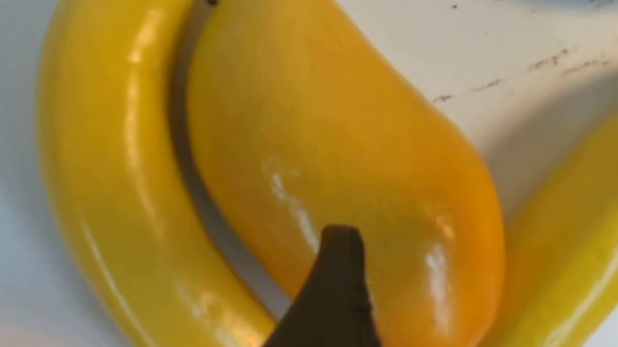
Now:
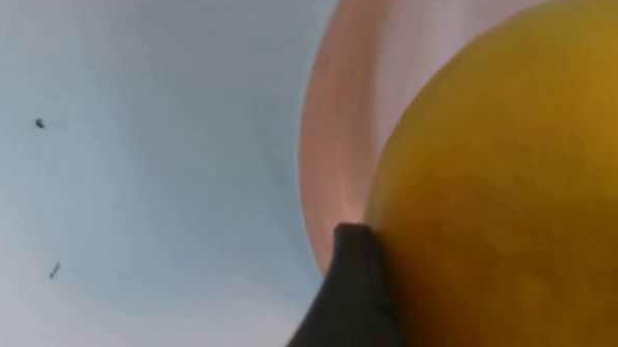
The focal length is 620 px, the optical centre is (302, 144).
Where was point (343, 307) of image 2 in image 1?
on the gripper
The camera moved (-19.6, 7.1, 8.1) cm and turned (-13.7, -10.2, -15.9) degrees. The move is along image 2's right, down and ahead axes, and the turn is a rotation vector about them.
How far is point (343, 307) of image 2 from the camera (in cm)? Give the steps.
Same point in image 1: it moves with the camera, so can't triangulate
Depth by eye: about 8.2 cm
